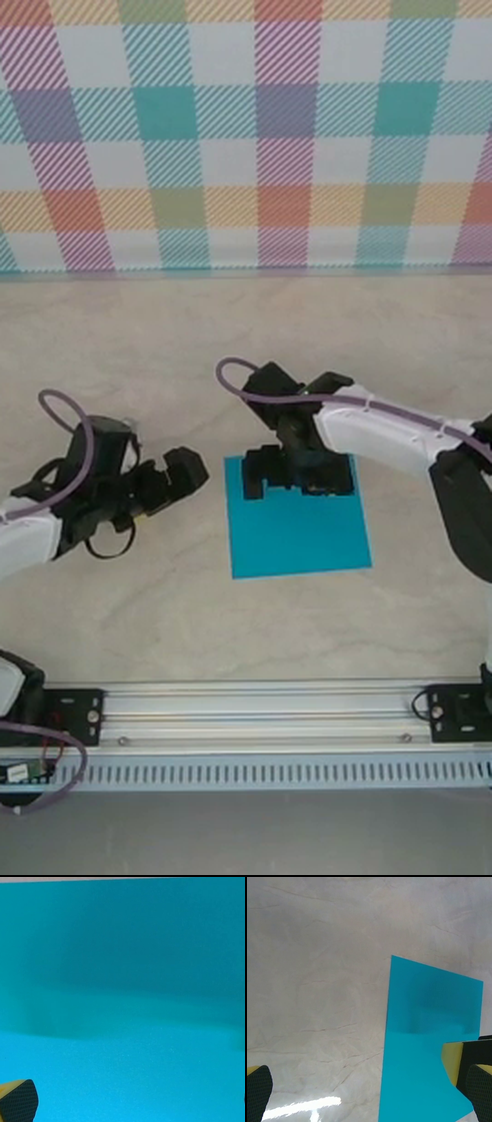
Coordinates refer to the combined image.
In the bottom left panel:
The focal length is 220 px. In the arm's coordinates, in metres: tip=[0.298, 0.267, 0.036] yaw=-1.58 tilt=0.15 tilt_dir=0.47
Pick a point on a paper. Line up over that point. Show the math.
Paper: at (140, 1013)
Where the gripper would land: (143, 1059)
Error right in the image ~ -0.002 m
Error up in the image ~ 0.026 m
Image right, in the arm's axes = (cos(yaw), sin(yaw)) = (cos(-1.58), sin(-1.58)) = (-0.009, -1.000)
Image up, in the arm's axes = (-sin(yaw), cos(yaw)) = (1.000, -0.009)
Move = error right * image right + error up * image up = -0.002 * (-0.009, -1.000) + 0.026 * (1.000, -0.009) = (0.026, 0.002) m
New position = tip + move = (0.298, 0.267) + (0.026, 0.002) = (0.324, 0.269) m
Length of the move = sqrt(0.026**2 + 0.002**2) = 0.026 m
Lined up before the move (within 0.02 m)? 0.026 >= 0.02, so no
